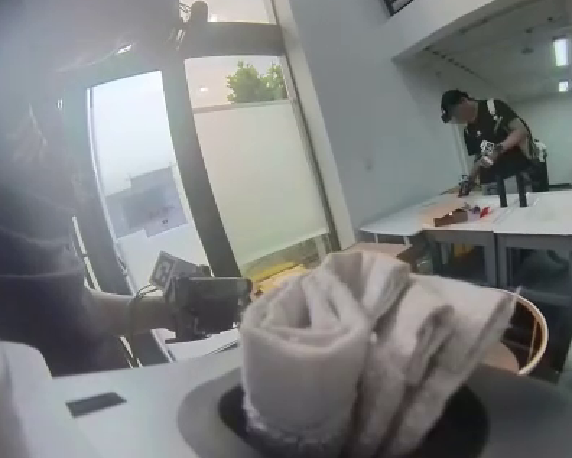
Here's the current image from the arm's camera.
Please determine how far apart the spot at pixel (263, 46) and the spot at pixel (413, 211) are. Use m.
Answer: 2.0 meters
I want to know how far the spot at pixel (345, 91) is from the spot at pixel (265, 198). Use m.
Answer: 1.2 meters
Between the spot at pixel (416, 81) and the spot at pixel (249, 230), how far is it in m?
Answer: 2.6 meters
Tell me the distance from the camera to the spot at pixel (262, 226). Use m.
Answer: 1.8 meters
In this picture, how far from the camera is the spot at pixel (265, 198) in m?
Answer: 1.8 meters
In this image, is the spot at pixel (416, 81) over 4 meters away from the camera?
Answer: no
